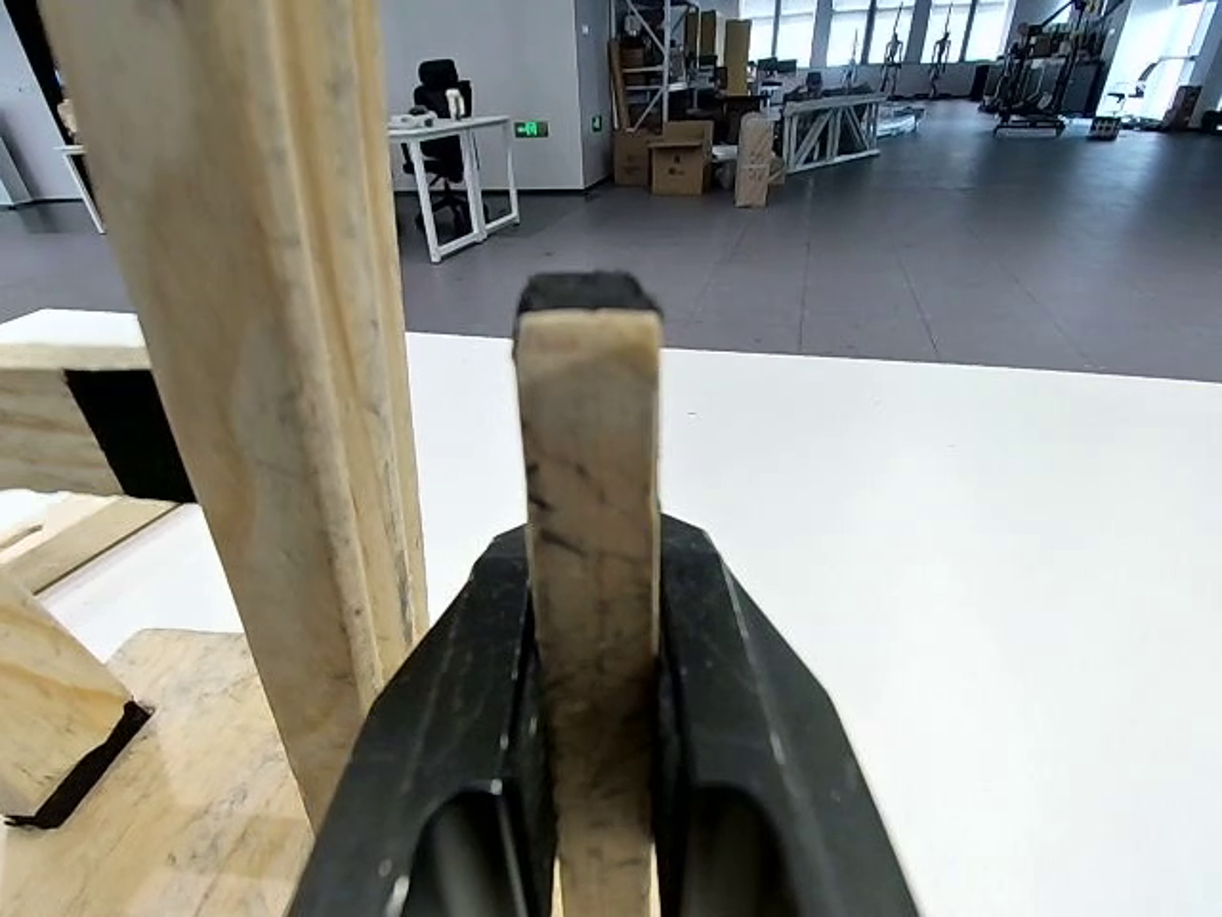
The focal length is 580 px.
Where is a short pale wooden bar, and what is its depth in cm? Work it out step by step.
Pixel: (587, 421)
Edges: (531, 594), (659, 594)
Apparent span = 659 - 531 = 128 px
Actual span ~ 1.3 cm
Depth = focal length * actual span / apparent span = 580 * 1.3 / 128 = 5.9 cm
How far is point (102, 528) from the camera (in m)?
0.268
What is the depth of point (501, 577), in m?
0.072
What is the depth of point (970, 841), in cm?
16.0
